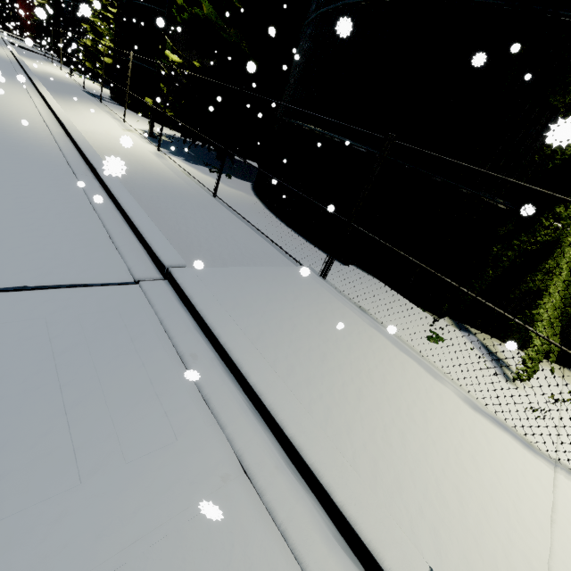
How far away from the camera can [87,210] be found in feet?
18.1

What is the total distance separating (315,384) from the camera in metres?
3.37

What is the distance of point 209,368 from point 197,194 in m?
7.02

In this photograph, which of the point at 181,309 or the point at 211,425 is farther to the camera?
the point at 181,309

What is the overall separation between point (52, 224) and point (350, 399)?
17.4 feet

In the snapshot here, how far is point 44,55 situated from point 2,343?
47.9m

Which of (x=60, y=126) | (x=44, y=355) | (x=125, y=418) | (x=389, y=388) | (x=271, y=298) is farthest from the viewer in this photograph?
(x=60, y=126)

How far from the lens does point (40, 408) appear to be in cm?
233

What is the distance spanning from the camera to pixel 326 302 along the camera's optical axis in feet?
17.5

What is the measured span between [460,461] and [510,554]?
80 cm

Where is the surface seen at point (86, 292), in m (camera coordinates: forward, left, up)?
(3.64, 2.53, -0.09)

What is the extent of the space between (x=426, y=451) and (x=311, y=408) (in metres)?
1.37

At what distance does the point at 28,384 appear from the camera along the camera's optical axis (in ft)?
8.04

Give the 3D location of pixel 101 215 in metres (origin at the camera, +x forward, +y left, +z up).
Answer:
(5.37, 3.46, 1.32)

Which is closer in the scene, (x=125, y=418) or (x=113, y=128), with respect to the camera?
(x=125, y=418)

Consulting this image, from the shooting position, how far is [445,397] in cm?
411

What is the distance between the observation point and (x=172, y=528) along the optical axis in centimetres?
200

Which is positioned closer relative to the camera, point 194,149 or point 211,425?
point 211,425

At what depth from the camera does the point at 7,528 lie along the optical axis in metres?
1.71

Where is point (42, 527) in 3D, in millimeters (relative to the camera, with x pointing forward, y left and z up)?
(1772, 1509, -1504)

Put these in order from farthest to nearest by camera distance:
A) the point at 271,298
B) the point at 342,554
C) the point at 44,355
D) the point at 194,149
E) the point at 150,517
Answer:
the point at 194,149, the point at 271,298, the point at 44,355, the point at 342,554, the point at 150,517

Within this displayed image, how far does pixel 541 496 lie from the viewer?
125 inches

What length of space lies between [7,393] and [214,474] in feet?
5.97
